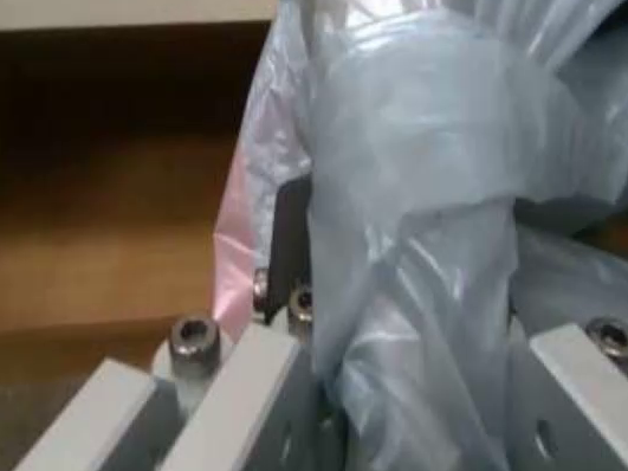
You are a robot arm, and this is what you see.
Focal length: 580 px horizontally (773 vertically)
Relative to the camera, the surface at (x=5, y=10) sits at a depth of 31.7 centimeters.
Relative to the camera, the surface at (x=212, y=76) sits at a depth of 71.1 centimeters.
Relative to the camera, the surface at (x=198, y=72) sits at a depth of 71.3 centimeters.
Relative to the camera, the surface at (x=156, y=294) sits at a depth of 52.7 centimeters.
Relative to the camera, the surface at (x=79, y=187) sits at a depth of 59.6 centimeters.
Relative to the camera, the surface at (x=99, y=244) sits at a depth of 55.6 centimeters.
